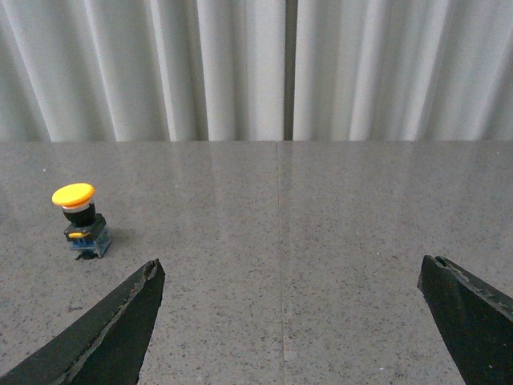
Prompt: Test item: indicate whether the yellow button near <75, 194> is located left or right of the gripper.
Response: left

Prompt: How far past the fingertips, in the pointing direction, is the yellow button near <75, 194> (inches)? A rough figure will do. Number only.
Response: 8

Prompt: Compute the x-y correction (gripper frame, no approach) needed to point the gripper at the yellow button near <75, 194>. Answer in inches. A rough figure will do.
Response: 8 to the left, 4 down

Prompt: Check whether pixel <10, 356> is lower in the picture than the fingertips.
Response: yes

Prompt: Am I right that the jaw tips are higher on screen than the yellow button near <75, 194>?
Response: no

